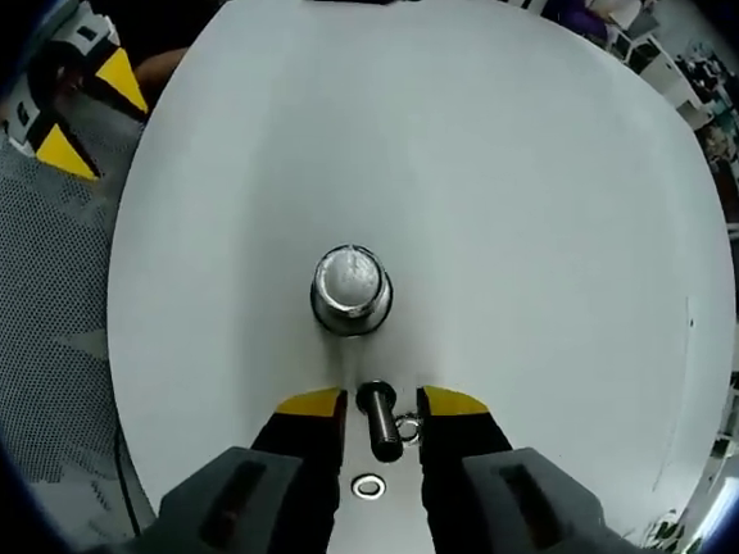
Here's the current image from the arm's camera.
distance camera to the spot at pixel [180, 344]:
12.7cm
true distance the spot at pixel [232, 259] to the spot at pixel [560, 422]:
23.1cm
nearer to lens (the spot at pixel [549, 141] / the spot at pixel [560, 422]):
The spot at pixel [560, 422]
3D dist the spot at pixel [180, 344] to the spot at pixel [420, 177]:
17.2cm
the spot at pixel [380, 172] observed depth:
14.6cm
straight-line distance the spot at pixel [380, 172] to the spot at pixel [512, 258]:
9.2cm
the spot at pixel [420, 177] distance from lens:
14.6cm
